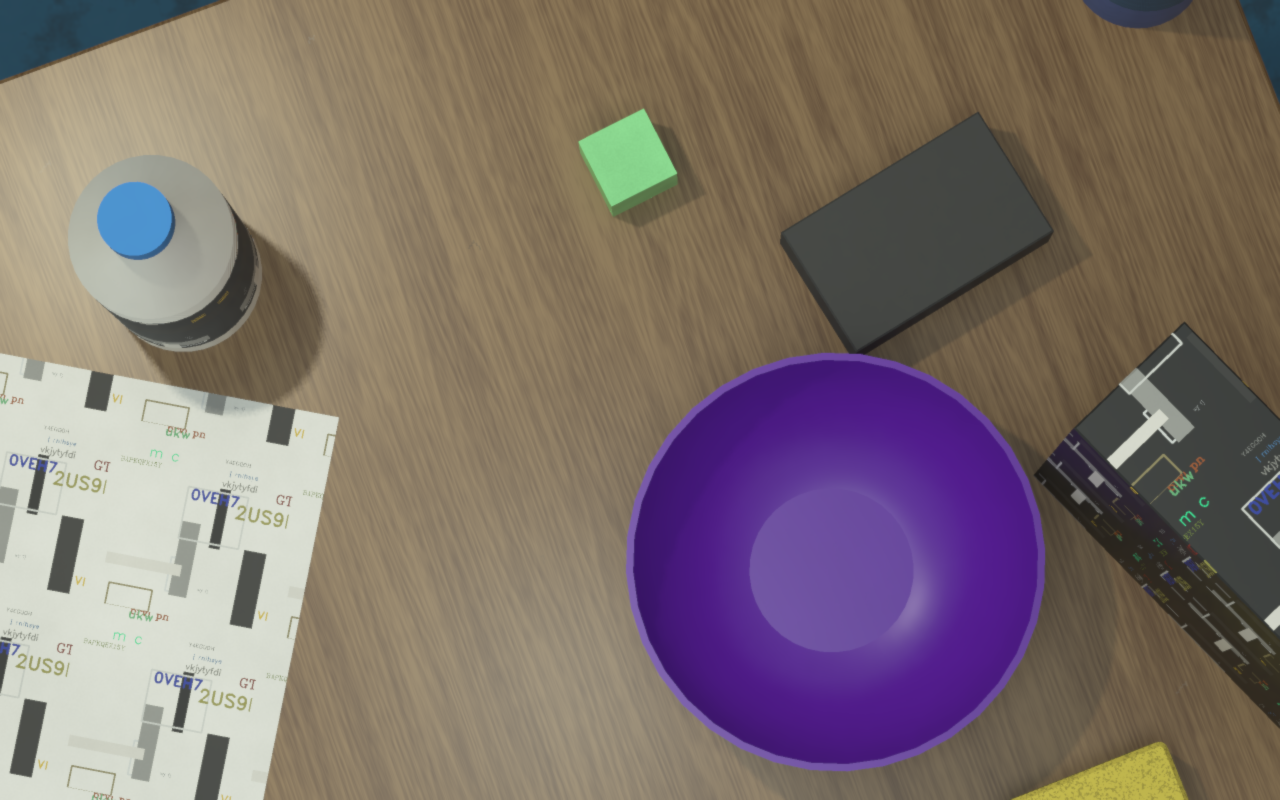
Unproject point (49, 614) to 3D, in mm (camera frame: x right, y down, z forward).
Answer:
(-257, 93, 1939)

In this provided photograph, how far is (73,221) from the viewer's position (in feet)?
6.01

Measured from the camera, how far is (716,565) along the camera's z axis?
1.93 metres

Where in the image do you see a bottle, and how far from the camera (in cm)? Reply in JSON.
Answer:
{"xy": [165, 253], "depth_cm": 180.3}

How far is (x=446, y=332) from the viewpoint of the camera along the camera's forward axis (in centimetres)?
194.9

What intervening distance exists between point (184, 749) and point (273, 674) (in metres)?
0.05

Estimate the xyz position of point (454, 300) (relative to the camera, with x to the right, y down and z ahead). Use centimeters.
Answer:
(-8.1, -4.4, 195.1)

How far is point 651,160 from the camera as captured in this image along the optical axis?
1.92 m

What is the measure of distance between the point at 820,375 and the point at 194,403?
0.908 ft

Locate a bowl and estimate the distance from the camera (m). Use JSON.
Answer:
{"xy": [835, 562], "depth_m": 1.932}

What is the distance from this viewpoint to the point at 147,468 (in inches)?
76.57

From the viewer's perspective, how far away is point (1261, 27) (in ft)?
8.88

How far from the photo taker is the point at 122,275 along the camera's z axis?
1.81 m

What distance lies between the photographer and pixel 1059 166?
195.3 centimetres

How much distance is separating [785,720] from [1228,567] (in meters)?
0.26

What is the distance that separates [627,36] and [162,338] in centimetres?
24.7
